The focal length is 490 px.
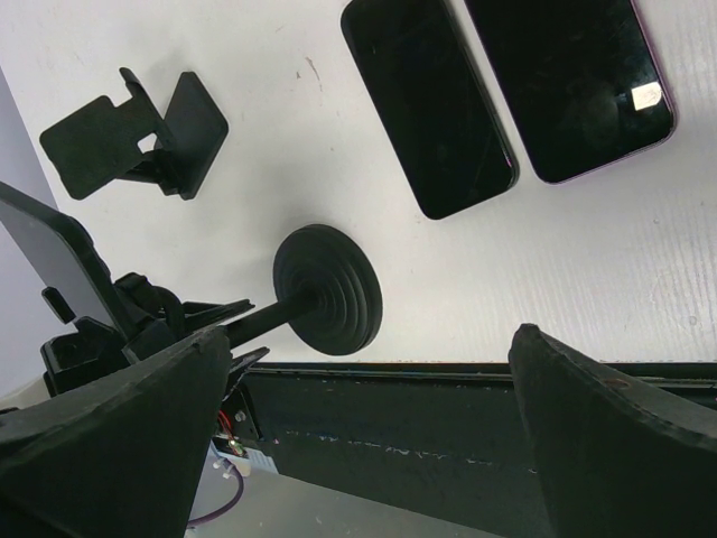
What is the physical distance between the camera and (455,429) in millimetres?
364

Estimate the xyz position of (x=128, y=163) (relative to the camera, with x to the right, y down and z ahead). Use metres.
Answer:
(-0.186, -0.086, 0.398)

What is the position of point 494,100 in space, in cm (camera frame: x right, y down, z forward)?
(7.6, -9.4, 26.7)

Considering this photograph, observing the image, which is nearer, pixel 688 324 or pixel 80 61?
pixel 688 324

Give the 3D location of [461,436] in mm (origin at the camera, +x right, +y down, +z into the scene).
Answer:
(78, 127, 362)

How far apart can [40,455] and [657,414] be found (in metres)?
0.09

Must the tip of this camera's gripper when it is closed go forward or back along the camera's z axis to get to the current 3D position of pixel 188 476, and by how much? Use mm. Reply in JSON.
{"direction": "back", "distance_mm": 42}

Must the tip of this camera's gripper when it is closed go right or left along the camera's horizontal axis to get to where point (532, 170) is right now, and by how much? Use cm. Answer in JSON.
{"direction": "right", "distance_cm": 9.3}

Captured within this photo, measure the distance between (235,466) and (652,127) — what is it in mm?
624

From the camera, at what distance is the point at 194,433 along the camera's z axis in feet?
0.36

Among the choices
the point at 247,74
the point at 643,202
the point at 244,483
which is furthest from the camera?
the point at 244,483

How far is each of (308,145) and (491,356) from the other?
20.8 cm

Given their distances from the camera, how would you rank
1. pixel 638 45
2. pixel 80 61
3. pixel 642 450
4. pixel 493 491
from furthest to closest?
pixel 80 61
pixel 493 491
pixel 638 45
pixel 642 450

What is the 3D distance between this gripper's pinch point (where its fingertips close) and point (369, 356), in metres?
0.26

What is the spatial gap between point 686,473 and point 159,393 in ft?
0.30

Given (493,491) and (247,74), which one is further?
(247,74)

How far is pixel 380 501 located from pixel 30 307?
0.65 m

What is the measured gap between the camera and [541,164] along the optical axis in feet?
0.84

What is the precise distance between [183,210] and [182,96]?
0.409ft

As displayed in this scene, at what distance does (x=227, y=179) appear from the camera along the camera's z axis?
1.506 ft

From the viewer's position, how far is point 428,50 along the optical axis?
0.28 m

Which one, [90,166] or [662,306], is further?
[90,166]

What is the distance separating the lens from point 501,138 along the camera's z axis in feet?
0.88

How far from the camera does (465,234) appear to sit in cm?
30.8

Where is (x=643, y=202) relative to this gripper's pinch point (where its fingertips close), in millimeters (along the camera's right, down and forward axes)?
(138, -52, 85)

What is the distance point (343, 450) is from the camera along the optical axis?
0.47 meters

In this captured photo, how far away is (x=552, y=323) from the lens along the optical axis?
28.7 cm
